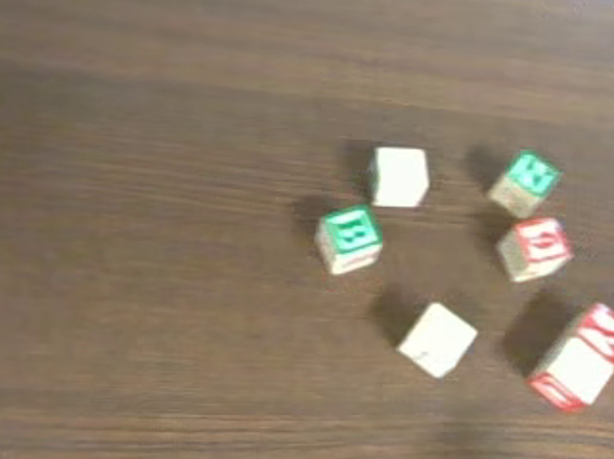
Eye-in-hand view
the pale outlined cube at pixel (349, 232) width: 39 mm
